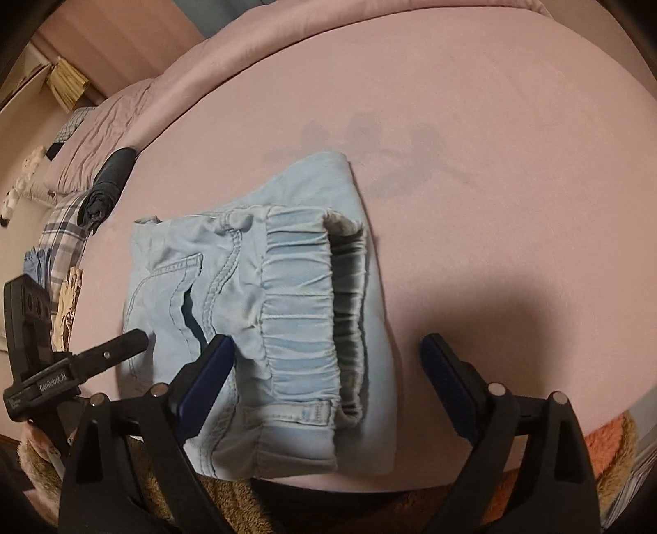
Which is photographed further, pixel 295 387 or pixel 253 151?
pixel 253 151

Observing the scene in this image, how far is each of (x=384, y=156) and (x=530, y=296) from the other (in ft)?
0.390

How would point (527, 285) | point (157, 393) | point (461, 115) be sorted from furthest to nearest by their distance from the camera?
point (461, 115) > point (527, 285) > point (157, 393)

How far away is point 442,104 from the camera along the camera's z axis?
0.487ft

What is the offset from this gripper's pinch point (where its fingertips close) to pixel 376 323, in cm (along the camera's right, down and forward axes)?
(2.0, -1.2, -1.9)

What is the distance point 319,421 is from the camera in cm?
8.2

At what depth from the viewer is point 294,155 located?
0.613 feet

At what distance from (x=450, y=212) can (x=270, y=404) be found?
12.6 cm

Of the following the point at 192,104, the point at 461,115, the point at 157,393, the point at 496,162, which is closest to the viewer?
the point at 157,393

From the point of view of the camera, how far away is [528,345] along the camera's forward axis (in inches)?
3.18

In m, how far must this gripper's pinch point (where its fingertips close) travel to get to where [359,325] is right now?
0.025

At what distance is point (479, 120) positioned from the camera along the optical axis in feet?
0.428

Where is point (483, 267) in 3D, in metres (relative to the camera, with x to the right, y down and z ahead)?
(0.072, -0.001, 0.102)

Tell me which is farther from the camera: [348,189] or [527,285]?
[348,189]

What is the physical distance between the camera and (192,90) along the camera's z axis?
1.387ft

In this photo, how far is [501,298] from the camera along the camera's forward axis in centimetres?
9.4

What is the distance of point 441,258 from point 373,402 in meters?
0.073

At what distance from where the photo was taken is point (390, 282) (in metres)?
0.118

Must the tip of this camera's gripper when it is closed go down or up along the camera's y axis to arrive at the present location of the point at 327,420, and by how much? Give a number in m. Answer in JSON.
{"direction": "down", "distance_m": 0.020}

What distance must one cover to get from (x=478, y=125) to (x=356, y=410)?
18.8cm

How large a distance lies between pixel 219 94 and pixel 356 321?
0.544 metres

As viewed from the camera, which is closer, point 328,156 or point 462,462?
point 462,462

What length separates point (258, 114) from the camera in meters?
0.255

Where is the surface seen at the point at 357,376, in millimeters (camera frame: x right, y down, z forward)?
(12, 46, 102)

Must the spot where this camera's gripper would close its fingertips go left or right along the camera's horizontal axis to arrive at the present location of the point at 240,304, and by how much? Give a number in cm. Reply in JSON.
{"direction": "left", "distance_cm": 4.5}

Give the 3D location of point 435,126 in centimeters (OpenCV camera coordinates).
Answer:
(7.4, -9.9, 14.3)

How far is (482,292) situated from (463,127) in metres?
0.114
